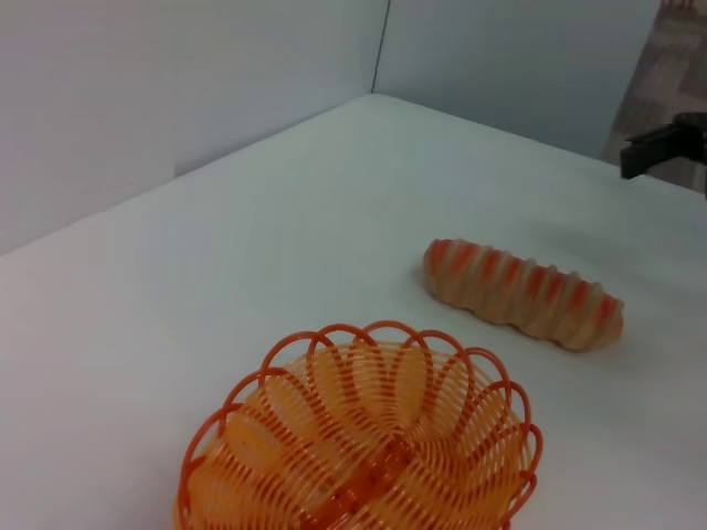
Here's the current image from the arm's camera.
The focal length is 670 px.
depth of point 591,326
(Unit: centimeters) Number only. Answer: 43.2
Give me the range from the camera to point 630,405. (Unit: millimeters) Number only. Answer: 410
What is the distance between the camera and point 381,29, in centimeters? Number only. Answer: 81.2
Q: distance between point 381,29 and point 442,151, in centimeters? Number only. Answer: 19.3
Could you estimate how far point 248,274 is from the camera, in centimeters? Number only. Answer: 46.8
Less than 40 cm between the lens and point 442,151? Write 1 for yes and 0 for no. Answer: 0
